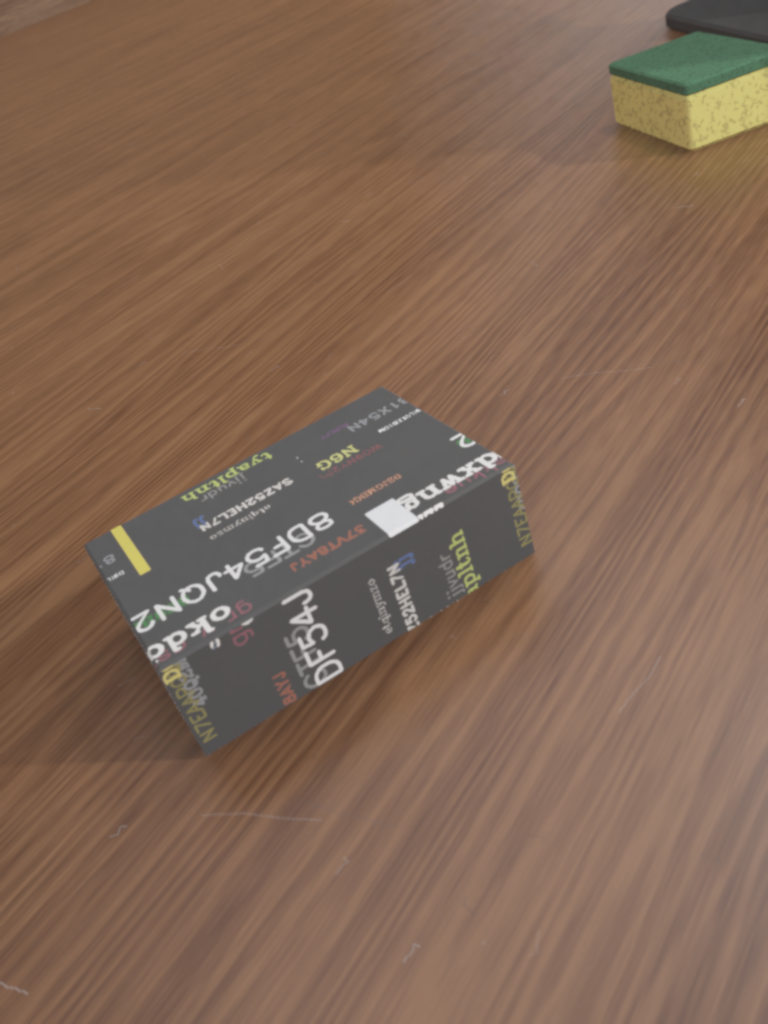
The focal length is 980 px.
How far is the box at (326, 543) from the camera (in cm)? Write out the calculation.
Real size ≈ 10.3 cm
Endpoints: (144, 651), (487, 449)
Apparent size = √((487 - 144)² + (651 - 449)²) = 398 px
Depth = focal length × real size / apparent size = 980 × 10.3 / 398 = 25.4 cm
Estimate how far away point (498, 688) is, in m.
0.236
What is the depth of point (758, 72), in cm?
47.8
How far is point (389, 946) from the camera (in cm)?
19.0
